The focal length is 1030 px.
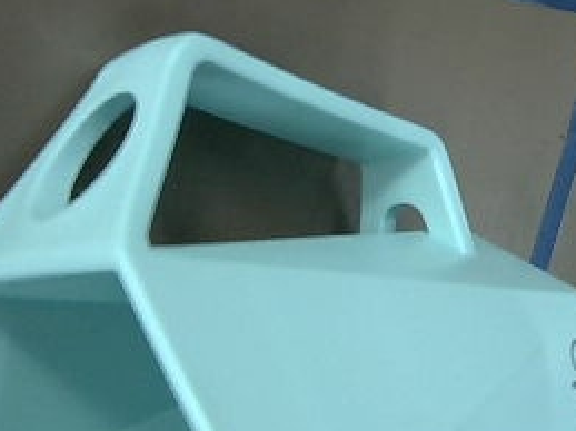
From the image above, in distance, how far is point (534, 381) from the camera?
177 millimetres

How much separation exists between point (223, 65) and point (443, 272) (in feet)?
0.171

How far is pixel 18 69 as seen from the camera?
16.2 cm

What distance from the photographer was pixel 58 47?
0.165m

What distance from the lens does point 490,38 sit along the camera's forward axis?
9.27 inches

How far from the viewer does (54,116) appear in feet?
0.554

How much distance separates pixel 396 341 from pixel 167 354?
0.041 metres

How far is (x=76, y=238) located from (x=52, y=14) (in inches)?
1.60

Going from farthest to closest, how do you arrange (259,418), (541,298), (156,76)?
1. (541,298)
2. (156,76)
3. (259,418)

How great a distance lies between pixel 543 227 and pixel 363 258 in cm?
12.5

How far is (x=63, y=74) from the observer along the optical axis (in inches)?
6.59

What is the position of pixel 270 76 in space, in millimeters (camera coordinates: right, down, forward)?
(-3, -23, 173)

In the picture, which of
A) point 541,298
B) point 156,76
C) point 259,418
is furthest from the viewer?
point 541,298

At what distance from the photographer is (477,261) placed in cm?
19.7

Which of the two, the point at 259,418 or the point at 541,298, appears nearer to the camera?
the point at 259,418

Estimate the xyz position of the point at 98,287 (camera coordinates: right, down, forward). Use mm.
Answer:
(-25, 10, 146)

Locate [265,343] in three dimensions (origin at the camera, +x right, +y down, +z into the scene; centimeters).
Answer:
(-0.3, 1.7, 13.8)

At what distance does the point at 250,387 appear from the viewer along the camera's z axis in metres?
0.132

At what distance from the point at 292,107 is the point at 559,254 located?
0.135 meters

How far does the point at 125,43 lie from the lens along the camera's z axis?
0.173 meters

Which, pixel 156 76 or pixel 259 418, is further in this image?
pixel 156 76

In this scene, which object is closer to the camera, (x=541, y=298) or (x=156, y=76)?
(x=156, y=76)

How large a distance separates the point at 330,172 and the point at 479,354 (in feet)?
0.199
